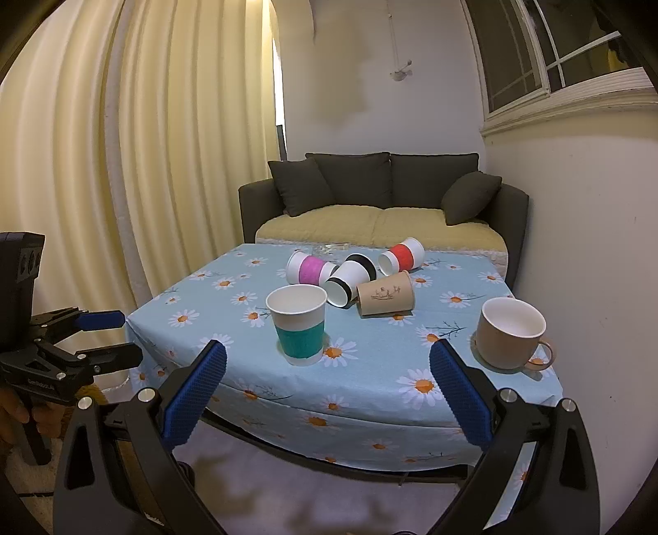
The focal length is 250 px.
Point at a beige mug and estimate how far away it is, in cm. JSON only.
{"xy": [517, 344], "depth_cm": 22.8}
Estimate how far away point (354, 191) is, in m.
1.446
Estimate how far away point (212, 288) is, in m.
0.546
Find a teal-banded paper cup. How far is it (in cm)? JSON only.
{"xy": [295, 307], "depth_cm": 30.1}
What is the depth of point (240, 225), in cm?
144.9
